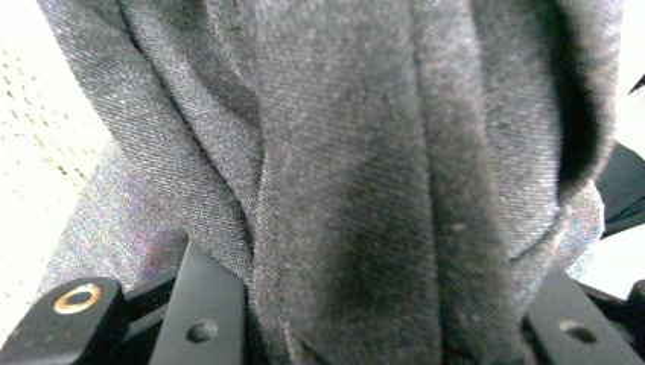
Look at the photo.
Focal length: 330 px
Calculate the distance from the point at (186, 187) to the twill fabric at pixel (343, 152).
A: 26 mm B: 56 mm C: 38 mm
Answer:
C
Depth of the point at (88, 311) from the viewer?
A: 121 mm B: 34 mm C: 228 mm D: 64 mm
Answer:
D
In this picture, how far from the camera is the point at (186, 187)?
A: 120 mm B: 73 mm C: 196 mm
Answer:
B
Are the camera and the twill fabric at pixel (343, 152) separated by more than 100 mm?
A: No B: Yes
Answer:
A
